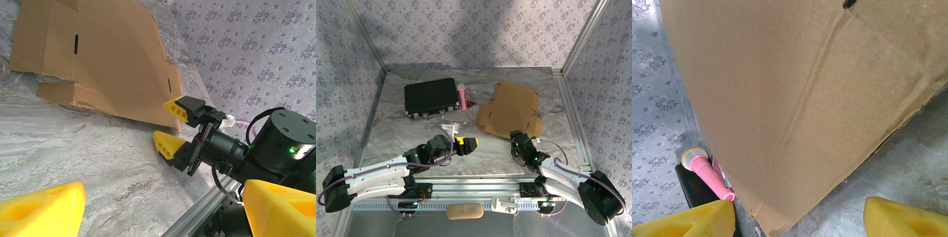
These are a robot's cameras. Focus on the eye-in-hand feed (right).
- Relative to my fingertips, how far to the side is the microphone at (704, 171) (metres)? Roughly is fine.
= left 0.18
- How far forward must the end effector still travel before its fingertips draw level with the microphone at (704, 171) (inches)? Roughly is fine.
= 11
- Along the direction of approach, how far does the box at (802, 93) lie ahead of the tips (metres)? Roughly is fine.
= 0.04
